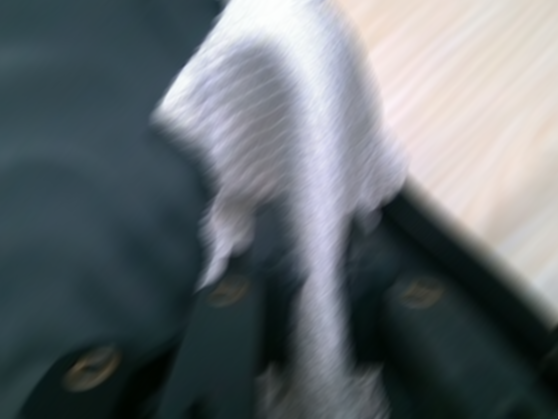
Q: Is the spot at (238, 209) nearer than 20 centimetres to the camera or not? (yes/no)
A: yes
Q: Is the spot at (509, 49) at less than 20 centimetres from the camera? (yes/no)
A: no
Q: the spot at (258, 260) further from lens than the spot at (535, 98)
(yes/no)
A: no
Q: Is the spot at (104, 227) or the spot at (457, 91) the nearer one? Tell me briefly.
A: The spot at (104, 227) is the nearer one.
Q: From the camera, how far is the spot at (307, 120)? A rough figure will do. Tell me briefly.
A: Around 9 centimetres.
